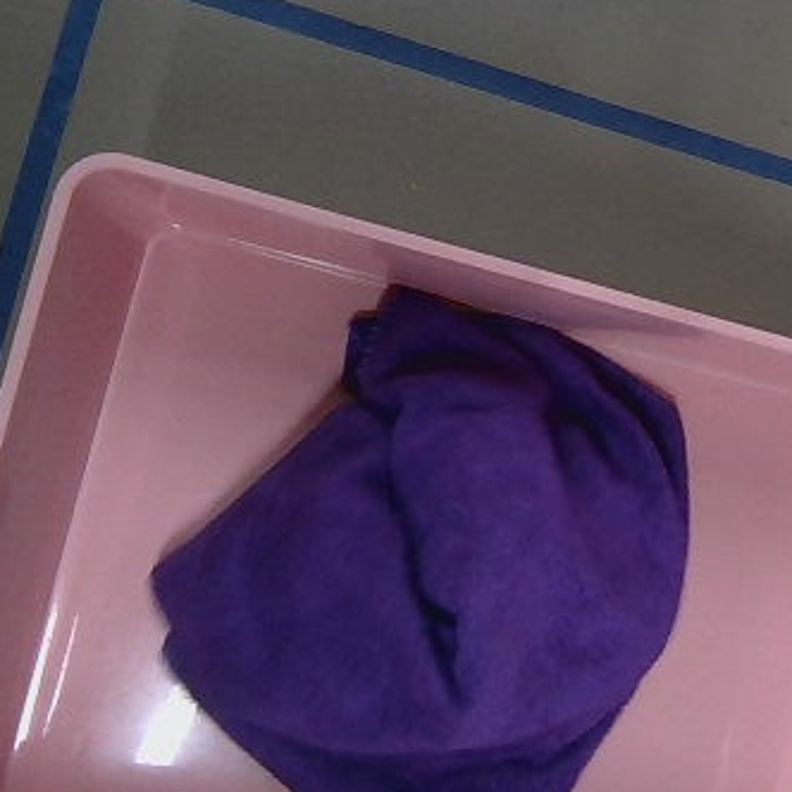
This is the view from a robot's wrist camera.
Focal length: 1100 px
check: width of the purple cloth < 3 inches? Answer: no
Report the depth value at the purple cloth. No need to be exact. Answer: around 15 inches
